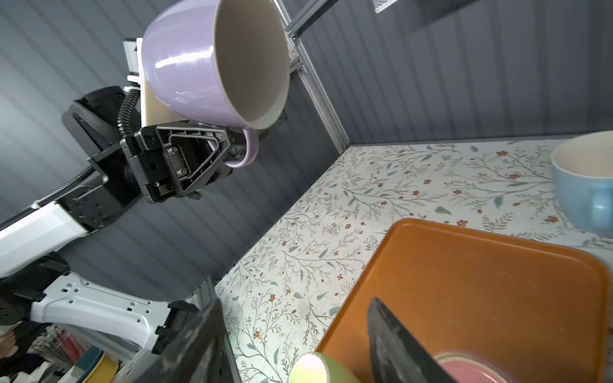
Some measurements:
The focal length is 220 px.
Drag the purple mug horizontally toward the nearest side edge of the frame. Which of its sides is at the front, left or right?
Left

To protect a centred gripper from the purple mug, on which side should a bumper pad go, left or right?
Left

